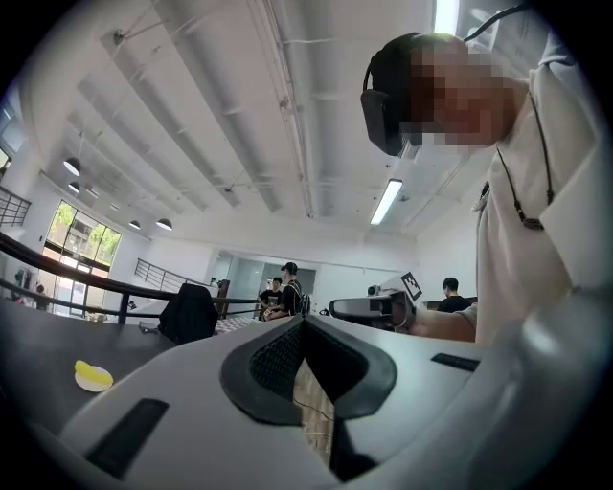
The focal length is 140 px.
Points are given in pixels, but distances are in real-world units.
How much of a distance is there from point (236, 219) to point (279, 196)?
1.860 metres

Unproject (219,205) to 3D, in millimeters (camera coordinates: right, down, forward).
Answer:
(-2967, -1466, 4622)

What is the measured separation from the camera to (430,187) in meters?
2.065

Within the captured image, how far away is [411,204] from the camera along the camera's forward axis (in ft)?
8.469

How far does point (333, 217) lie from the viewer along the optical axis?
13.098 ft

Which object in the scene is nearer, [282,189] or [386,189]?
[386,189]

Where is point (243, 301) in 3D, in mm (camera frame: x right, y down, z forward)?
(-1037, 964, 2320)

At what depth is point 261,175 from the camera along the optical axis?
10.224ft

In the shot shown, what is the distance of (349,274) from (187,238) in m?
5.690

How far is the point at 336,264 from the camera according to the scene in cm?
357.6

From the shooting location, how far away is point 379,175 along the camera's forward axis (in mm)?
2319

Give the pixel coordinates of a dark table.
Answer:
[37, 349]

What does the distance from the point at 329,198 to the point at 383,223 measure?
1.574 meters

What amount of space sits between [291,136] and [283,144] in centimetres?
44.7

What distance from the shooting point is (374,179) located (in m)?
2.438

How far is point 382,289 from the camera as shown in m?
0.273

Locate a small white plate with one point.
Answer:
[97,384]

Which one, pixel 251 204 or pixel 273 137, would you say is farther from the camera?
pixel 251 204

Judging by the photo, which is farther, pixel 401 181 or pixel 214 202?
pixel 214 202
